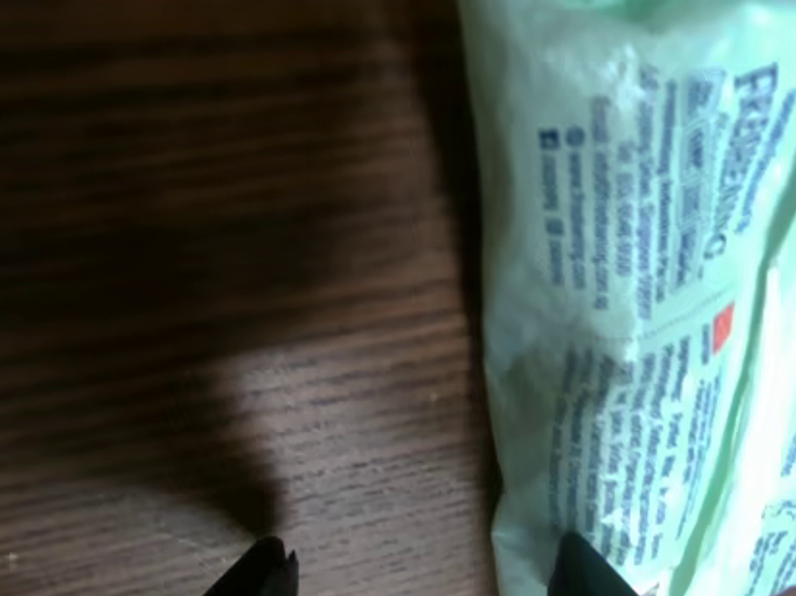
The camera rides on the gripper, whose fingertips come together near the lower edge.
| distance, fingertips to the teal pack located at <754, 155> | 73 millimetres |
